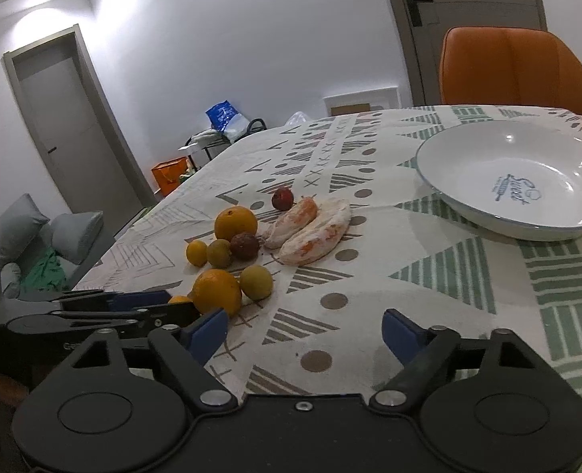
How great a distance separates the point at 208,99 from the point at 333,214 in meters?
2.108

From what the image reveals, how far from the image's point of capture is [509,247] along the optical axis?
0.179 m

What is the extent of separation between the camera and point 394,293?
0.187 metres

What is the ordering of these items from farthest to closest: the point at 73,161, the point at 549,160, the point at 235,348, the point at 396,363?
the point at 73,161, the point at 549,160, the point at 235,348, the point at 396,363

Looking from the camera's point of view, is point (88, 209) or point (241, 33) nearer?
point (241, 33)

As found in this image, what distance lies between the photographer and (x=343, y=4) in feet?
4.162

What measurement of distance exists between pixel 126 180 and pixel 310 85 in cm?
195.2

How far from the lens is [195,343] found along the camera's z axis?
0.104m

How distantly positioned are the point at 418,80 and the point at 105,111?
8.215ft

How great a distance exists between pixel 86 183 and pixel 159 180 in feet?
2.341

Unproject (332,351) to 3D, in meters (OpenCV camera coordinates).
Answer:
(0.025, 0.069, 0.168)

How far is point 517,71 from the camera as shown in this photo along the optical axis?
522mm

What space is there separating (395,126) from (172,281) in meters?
0.384

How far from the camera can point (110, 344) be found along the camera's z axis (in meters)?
0.073

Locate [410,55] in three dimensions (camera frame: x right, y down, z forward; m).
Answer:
(0.646, -1.001, 1.329)

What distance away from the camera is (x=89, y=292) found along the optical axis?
215 millimetres

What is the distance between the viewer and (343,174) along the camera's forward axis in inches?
13.24

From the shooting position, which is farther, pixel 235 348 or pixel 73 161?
pixel 73 161

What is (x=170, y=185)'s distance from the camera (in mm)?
2519

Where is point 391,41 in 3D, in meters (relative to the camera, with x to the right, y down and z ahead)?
(0.540, -1.079, 1.324)

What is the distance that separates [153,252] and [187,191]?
16.5 centimetres

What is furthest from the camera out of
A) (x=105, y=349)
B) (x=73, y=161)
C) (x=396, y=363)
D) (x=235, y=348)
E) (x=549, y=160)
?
(x=73, y=161)

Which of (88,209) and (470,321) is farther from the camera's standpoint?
(88,209)
